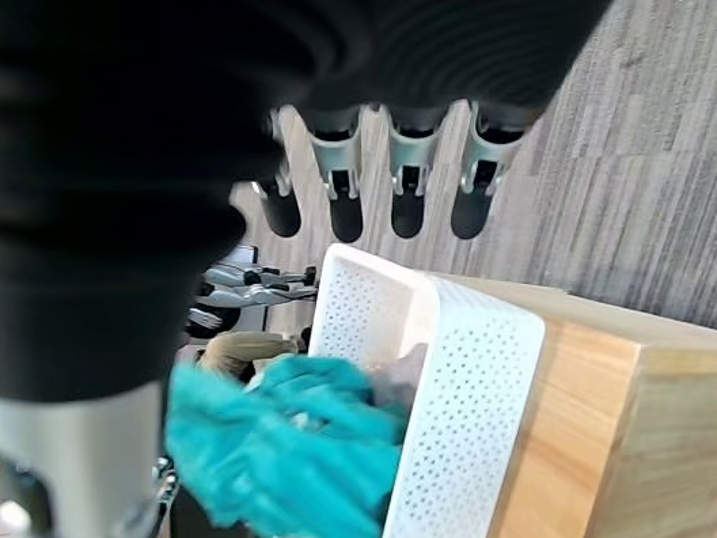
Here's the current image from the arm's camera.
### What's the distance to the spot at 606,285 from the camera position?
The depth of the spot at 606,285 is 30.7 in.

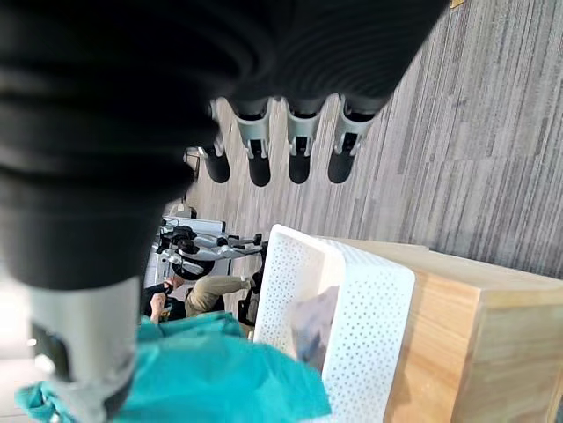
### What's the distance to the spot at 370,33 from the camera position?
The depth of the spot at 370,33 is 2.9 in.

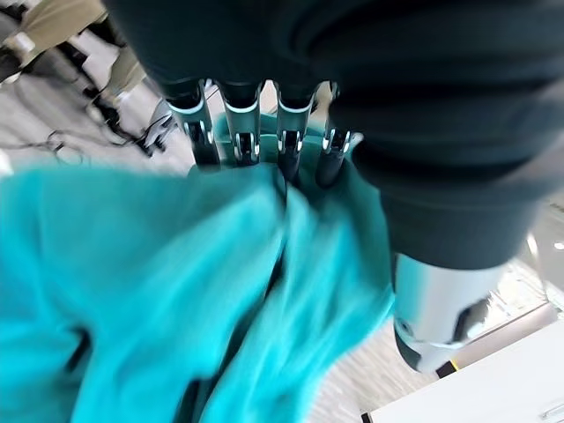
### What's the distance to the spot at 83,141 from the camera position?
The depth of the spot at 83,141 is 48.0 in.

